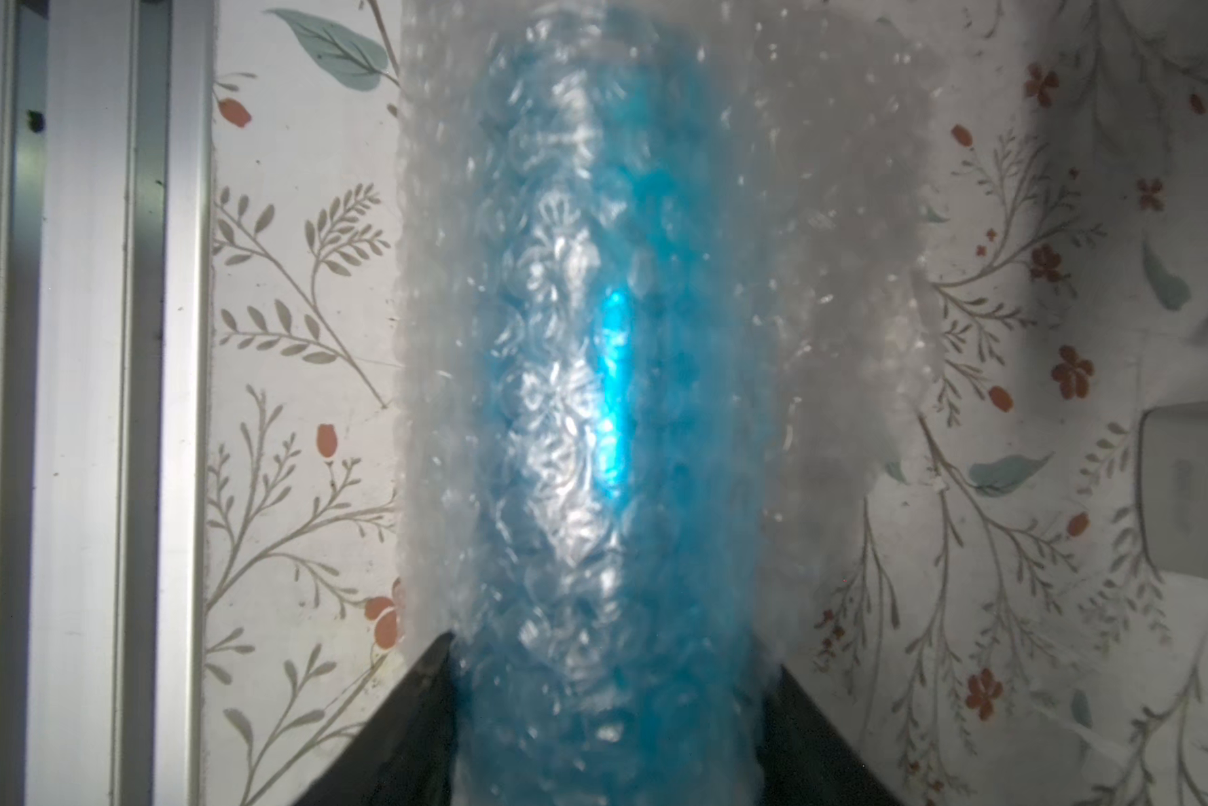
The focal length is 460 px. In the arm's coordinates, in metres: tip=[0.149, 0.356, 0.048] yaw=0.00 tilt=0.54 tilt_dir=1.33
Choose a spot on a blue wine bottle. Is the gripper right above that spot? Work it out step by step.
Blue wine bottle: pixel (608, 355)
Going straight down, the gripper lands at: (588, 595)
Error right in the picture ~ -0.005 m, after correcting for the viewing angle (in raw pixels, the point is right of the landing spot)
Error up in the picture ~ 0.055 m
Picture right, in the arm's axes = (cos(yaw), sin(yaw)) = (cos(0.00), sin(0.00)) = (1.000, 0.000)
Picture up, in the arm's axes = (-sin(yaw), cos(yaw)) = (0.000, 1.000)
Move = error right * picture right + error up * picture up = -0.005 * (1.000, 0.000) + 0.055 * (0.000, 1.000) = (-0.005, 0.055) m
New position = tip + move = (0.149, 0.356) + (-0.005, 0.055) = (0.144, 0.411) m
Distance to move = sqrt((-0.005)**2 + 0.055**2) = 0.055 m
Lined up (within 0.02 m)? 0.055 >= 0.02, so no
